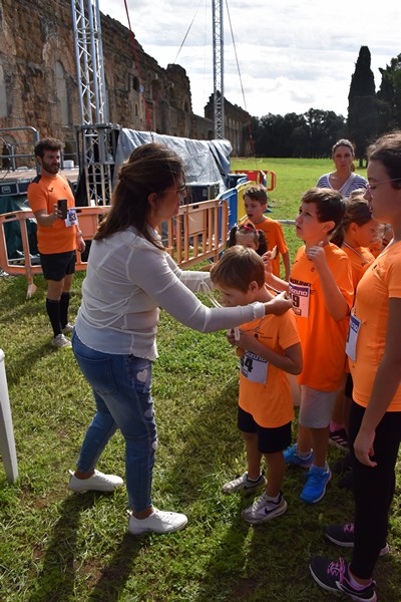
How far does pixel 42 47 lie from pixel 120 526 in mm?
20543

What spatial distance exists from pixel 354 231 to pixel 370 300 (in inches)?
43.5

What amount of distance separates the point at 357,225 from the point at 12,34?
18.3m

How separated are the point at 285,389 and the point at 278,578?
84cm

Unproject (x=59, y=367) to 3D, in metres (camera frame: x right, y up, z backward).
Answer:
(-1.29, -0.61, -4.20)

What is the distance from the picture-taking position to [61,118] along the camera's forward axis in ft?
67.9

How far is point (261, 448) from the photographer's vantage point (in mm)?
2234

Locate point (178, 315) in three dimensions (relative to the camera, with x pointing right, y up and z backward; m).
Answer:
(-0.08, -0.05, -1.72)

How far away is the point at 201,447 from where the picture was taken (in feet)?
9.97

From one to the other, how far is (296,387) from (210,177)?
11116 mm

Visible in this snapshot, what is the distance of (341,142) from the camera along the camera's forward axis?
4484mm

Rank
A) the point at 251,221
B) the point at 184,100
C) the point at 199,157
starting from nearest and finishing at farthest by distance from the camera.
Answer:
the point at 251,221, the point at 199,157, the point at 184,100

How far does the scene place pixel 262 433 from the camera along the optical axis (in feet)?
7.27

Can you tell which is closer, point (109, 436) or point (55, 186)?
point (109, 436)

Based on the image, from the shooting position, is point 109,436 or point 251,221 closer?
point 109,436

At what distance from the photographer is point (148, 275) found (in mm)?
1689

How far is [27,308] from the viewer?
586 centimetres

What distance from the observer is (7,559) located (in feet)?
7.18

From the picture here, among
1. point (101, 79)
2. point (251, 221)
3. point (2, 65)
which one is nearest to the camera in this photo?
point (251, 221)

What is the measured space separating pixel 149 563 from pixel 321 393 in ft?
3.87

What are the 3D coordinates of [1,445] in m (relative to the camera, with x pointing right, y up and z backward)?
(-1.13, -0.83, -2.62)

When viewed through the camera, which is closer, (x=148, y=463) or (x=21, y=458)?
(x=148, y=463)

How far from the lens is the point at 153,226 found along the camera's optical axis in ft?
5.98
